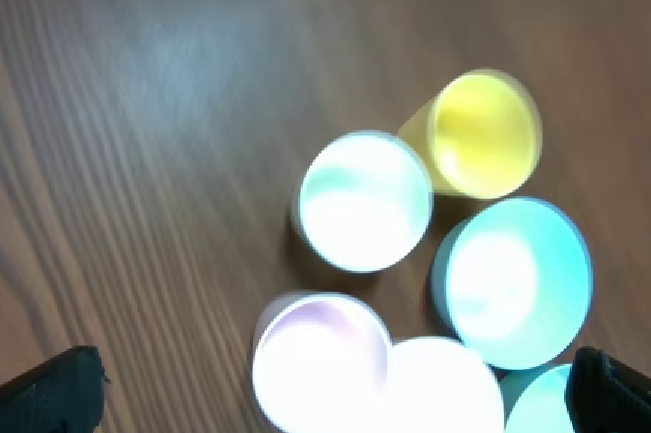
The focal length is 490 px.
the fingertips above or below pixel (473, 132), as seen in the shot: below
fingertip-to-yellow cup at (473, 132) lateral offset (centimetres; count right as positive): 10
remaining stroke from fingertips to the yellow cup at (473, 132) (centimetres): 26
